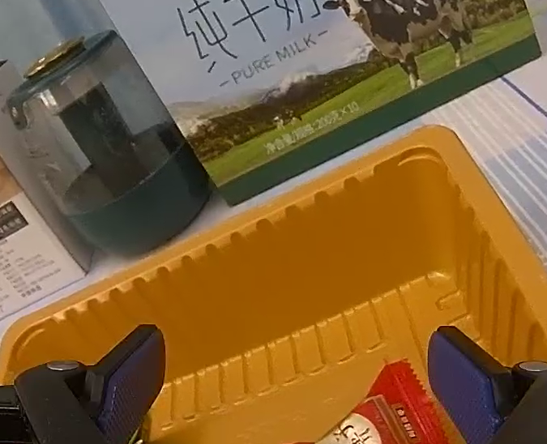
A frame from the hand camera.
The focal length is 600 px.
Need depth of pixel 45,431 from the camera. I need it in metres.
Roughly 0.076 m

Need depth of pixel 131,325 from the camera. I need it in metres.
Roughly 0.324 m

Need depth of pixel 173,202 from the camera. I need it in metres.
Roughly 0.469 m

